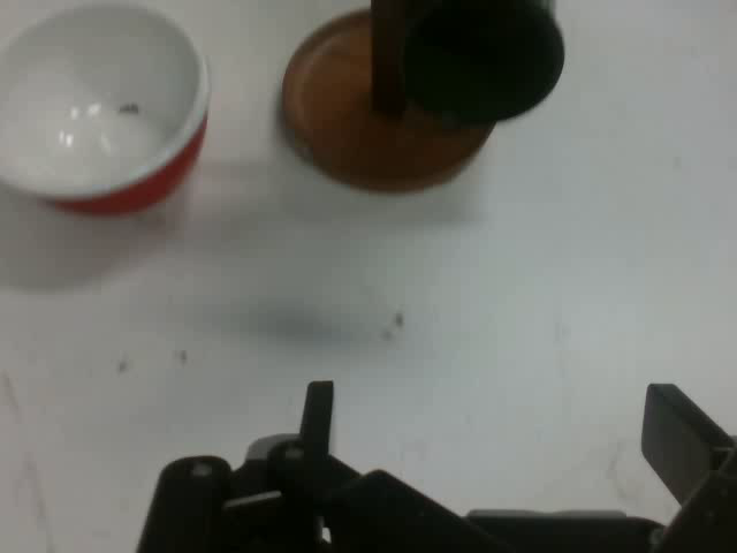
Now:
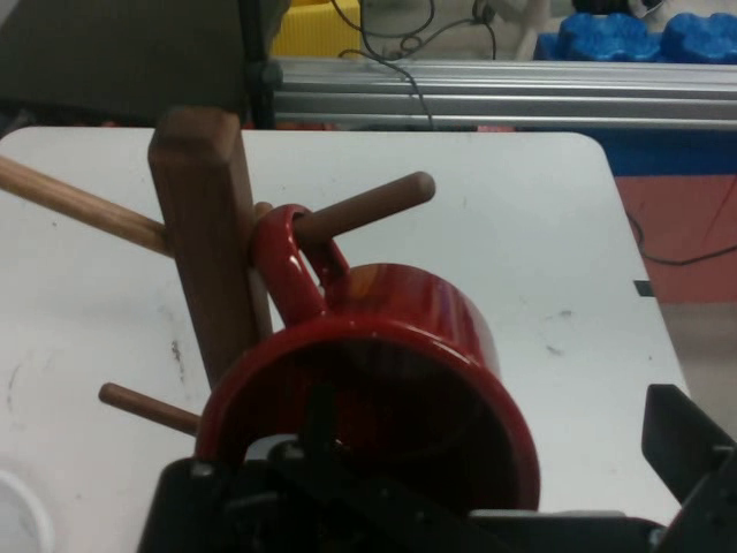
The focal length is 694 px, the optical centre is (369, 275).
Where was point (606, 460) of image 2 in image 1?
[685, 46]
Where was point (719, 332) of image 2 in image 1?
out of view
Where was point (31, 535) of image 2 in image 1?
[182, 64]
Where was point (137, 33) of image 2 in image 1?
out of view
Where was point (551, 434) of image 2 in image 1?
[634, 27]
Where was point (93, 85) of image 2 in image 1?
out of view
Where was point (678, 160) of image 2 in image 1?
out of view
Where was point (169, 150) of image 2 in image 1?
out of view
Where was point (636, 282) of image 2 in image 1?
out of view
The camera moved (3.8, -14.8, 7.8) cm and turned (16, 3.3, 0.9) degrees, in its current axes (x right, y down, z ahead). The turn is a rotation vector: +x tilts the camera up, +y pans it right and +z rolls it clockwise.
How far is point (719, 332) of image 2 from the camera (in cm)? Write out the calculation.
Same point in image 1: out of view, so can't triangulate
Estimated depth: about 132.4 cm
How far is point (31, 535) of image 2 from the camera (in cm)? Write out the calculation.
Same point in image 1: (182, 64)
Lens distortion: small
Without the rotation = (182, 64) rotated by (-16, -3.3, -0.9) degrees = (146, 265)
Shift in y = 265 - 535 = -270 px
Pixels from centre = 265 - 275 = -10 px
Depth = (focal length * move down - pixels from centre * move ahead) / shift = (694 * (-14.8) - (-10) * 7.8) / (-270) = (-10271.2 - (-78)) / (-270) = -10193.2 / (-270) = 37.8 cm
